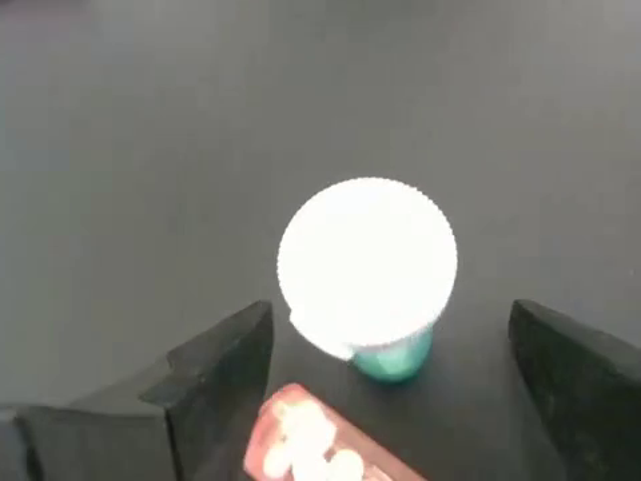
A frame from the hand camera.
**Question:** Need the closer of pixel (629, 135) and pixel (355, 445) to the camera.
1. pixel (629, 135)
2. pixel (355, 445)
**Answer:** 2. pixel (355, 445)

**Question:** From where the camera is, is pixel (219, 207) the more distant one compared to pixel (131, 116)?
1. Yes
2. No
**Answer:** 2. No

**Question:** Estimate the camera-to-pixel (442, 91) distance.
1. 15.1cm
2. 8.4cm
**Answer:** 1. 15.1cm

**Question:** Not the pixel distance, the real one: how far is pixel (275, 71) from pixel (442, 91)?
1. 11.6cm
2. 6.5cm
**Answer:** 2. 6.5cm

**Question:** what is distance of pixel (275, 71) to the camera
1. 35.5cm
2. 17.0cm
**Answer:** 2. 17.0cm

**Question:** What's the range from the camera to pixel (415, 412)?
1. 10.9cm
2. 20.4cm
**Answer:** 1. 10.9cm

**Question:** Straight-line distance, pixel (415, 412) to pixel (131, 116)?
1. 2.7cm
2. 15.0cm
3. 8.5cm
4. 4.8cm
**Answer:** 2. 15.0cm

